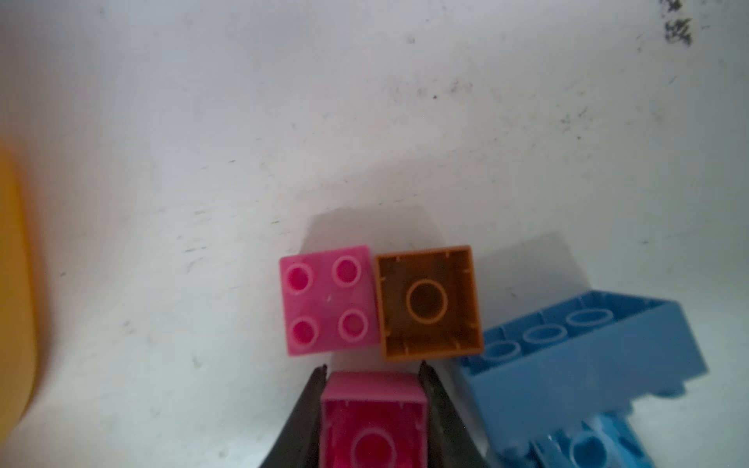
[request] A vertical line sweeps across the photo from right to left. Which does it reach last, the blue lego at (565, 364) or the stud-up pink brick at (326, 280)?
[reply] the stud-up pink brick
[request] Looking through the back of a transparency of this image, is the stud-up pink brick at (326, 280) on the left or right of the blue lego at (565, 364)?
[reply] right
